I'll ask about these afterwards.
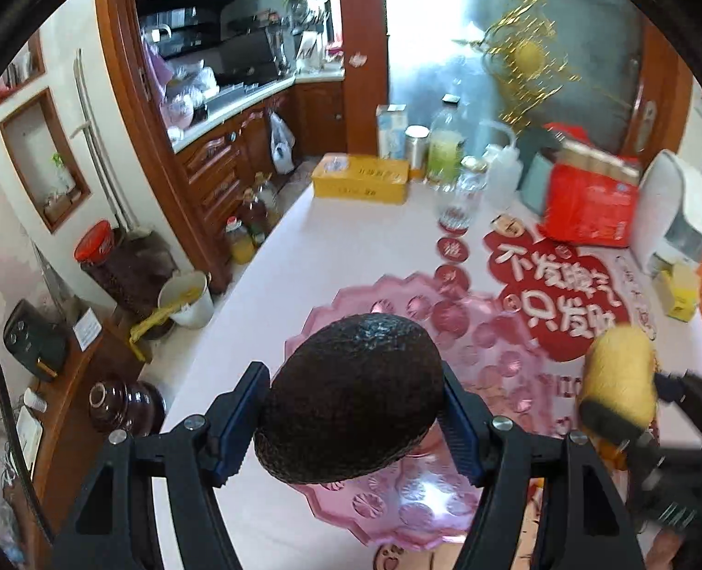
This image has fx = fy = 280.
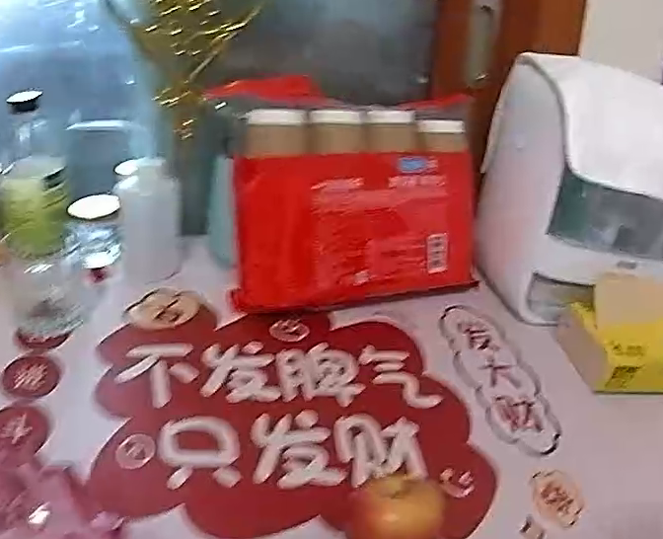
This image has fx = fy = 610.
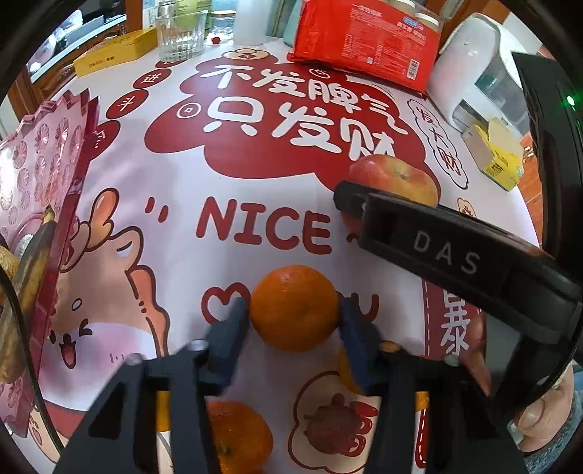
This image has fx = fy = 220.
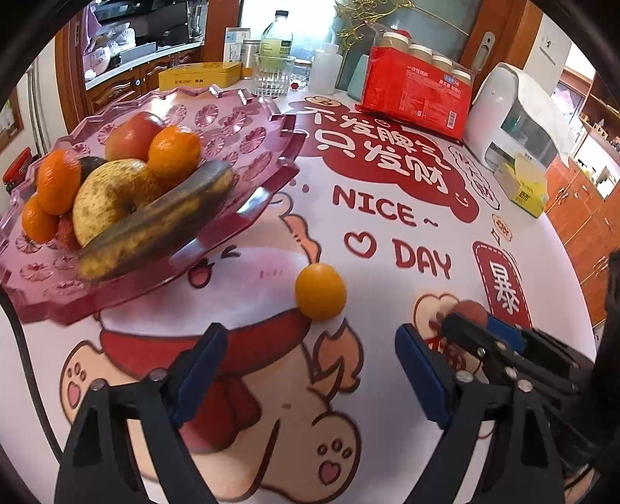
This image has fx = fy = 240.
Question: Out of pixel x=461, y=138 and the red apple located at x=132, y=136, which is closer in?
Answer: the red apple located at x=132, y=136

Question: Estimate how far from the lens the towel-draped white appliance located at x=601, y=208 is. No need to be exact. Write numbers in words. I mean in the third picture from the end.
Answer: sixty-two centimetres

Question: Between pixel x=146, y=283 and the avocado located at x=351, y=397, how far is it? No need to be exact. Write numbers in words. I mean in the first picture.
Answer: one hundred thirty-three centimetres

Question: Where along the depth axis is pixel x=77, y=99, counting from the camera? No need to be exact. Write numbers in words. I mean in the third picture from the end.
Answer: sixty-seven centimetres

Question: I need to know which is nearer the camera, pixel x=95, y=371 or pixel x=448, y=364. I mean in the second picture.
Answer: pixel x=95, y=371

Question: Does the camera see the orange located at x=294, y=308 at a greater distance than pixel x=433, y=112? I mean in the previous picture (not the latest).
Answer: no

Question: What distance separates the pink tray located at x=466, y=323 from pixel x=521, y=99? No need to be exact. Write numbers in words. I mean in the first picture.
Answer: fifty-three centimetres

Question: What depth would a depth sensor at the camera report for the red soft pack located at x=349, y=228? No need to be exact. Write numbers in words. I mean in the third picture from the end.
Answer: sixty centimetres

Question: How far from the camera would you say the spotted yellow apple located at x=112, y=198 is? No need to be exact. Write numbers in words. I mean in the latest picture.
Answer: ten centimetres

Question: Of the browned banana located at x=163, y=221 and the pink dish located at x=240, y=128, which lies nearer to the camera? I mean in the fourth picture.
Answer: the browned banana

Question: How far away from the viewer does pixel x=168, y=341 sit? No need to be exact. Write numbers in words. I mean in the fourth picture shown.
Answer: twelve centimetres

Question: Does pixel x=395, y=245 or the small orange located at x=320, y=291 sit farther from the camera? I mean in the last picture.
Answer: pixel x=395, y=245

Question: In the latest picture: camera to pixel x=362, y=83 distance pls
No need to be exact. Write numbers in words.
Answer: forty-two centimetres

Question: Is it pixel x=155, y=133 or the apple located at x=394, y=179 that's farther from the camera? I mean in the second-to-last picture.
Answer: pixel x=155, y=133

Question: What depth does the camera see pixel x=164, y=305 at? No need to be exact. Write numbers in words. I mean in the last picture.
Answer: thirteen centimetres

